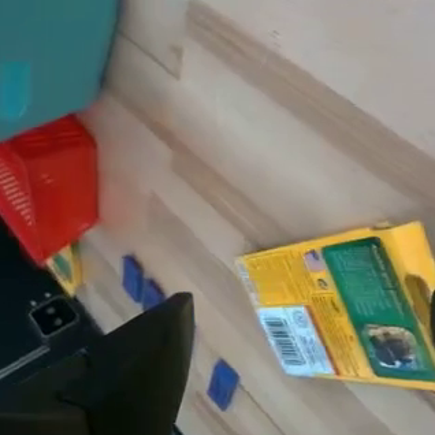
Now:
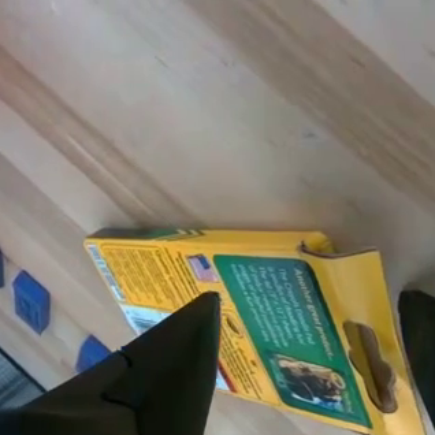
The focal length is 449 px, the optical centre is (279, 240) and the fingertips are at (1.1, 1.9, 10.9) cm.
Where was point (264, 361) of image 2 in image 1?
[358, 334]
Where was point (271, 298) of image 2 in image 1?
[359, 274]
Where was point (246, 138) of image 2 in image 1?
[321, 178]
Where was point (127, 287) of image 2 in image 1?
[262, 291]
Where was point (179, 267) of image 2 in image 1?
[299, 264]
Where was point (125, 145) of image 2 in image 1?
[252, 196]
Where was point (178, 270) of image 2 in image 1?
[298, 266]
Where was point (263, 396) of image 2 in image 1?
[359, 372]
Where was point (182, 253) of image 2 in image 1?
[301, 252]
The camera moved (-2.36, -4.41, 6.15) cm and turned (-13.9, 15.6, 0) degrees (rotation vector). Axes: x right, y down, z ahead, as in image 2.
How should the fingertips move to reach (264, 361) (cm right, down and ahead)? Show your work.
Match in image 1: (358, 334)
Lens distortion: small
With the camera's turn undone = (358, 334) rotated by (13.9, -15.6, 0) degrees = (234, 223)
Parallax in y = 223 - 361 = -138 px
Pixels from centre = 223 - 240 = -17 px
Depth = (focal length * move down - pixels from centre * move ahead) / parallax = (449 * (-4.41) - (-17) * 6.15) / (-138) = (-1980.09 - (-104.55)) / (-138) = -1875.54 / (-138) = 13.6 cm
Right of the camera = (x - centre x) * depth / focal length = (264 - 279) * 13.6 / 449 = -0.5 cm
Down from the camera = (y - centre y) * depth / focal length = (361 - 240) * 13.6 / 449 = 3.7 cm
Offset = (right, down, depth) - fingertips = (-0.5, 3.7, 13.6) - (1.1, 1.9, 10.9) = (-1.6, 1.8, 2.7) cm
Between the fingers? no
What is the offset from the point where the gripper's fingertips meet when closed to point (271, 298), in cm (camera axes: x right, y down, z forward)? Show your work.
Match in image 1: (359, 274)
Lens distortion: small
With the camera's turn undone = (359, 274) rotated by (13.9, -15.6, 0) degrees = (235, 164)
Parallax in y = 164 - 298 = -134 px
Pixels from centre = 164 - 240 = -76 px
Depth = (focal length * move down - pixels from centre * move ahead) / parallax = (449 * (-4.41) - (-76) * 6.15) / (-134) = (-1980.09 - (-467.4)) / (-134) = -1512.69 / (-134) = 11.3 cm
Right of the camera = (x - centre x) * depth / focal length = (271 - 279) * 11.3 / 449 = -0.2 cm
Down from the camera = (y - centre y) * depth / focal length = (298 - 240) * 11.3 / 449 = 1.5 cm
Offset = (right, down, depth) - fingertips = (-0.2, 1.5, 11.3) - (1.1, 1.9, 10.9) = (-1.3, -0.4, 0.4) cm
Between the fingers? yes
